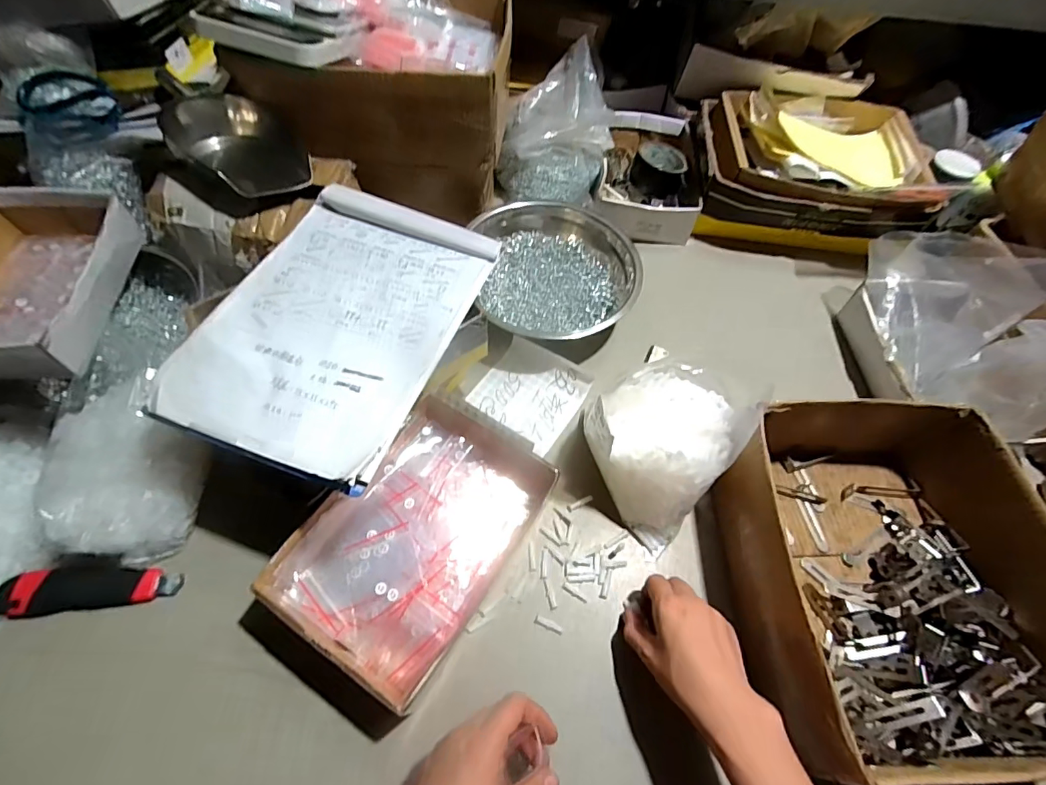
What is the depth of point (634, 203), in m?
0.779
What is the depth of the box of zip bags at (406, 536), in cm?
48.9
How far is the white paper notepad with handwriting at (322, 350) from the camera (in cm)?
47.2
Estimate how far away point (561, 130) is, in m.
0.698
